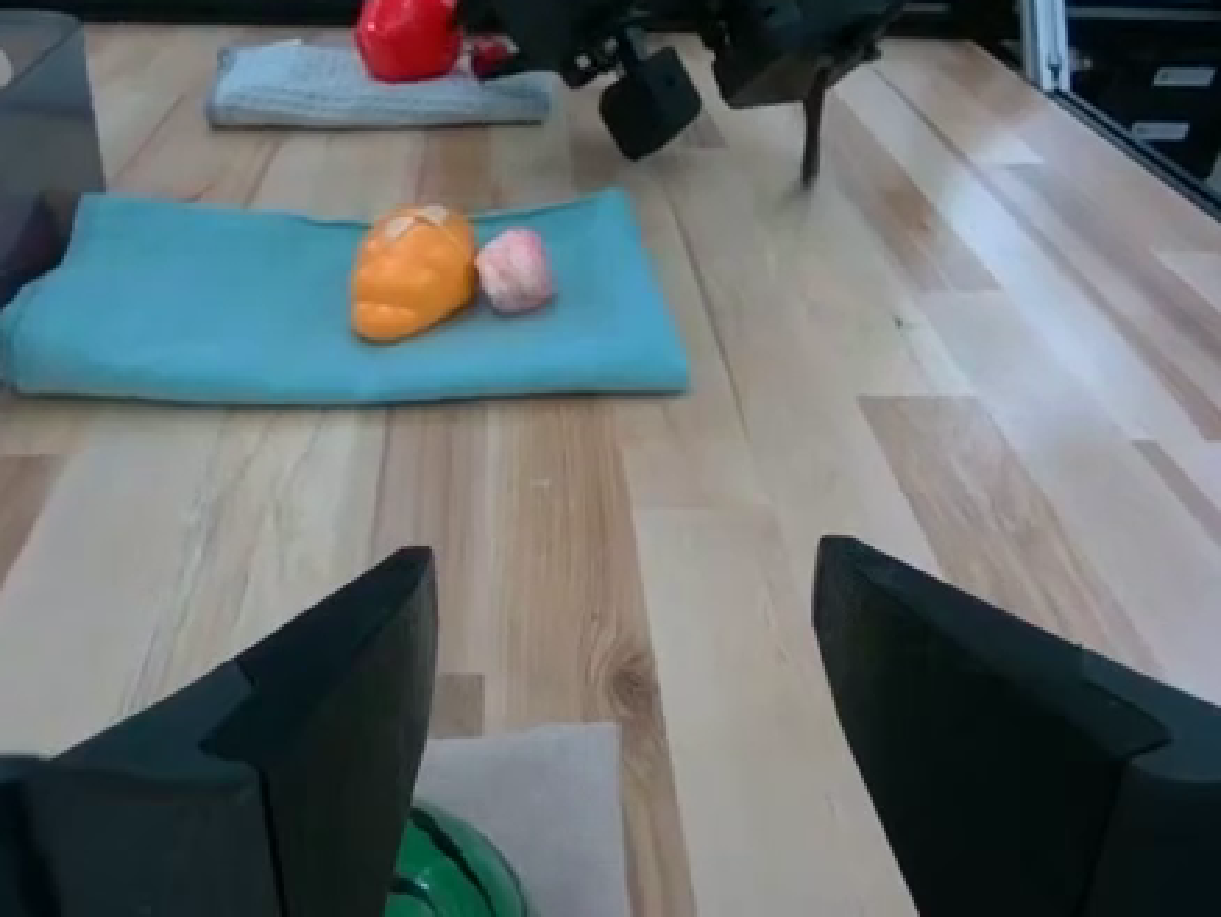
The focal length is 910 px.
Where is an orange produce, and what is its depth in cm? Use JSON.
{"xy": [413, 257], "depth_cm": 32.4}
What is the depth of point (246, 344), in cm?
31.9
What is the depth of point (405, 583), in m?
0.09
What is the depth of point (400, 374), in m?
0.31
